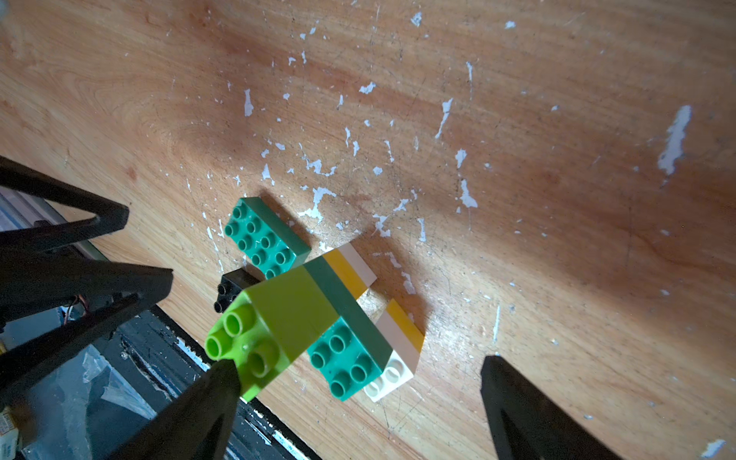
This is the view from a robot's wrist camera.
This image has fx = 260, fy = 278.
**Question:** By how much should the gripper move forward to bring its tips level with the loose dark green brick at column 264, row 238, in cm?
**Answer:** about 10.1 cm

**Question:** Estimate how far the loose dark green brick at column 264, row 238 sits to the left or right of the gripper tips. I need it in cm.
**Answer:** left: 7.1 cm

